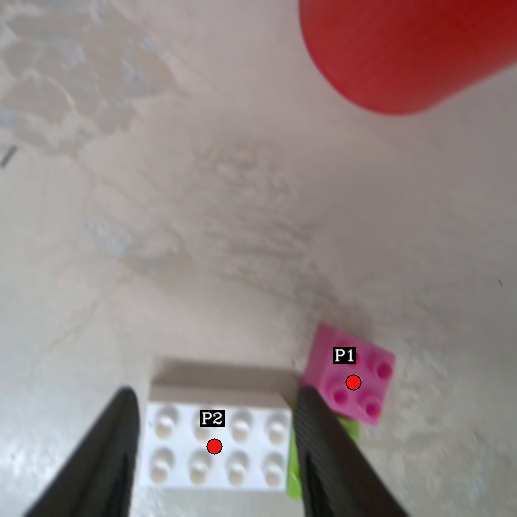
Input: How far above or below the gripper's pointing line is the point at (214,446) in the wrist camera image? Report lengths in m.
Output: 0.068 m down.
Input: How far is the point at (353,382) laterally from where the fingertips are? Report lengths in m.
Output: 0.062 m to the right.
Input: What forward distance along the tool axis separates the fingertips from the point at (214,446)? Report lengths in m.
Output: 0.034 m.
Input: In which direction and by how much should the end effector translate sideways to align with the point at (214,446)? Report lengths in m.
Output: 0.002 m to the left.
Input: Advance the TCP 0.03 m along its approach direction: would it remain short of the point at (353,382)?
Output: Yes.
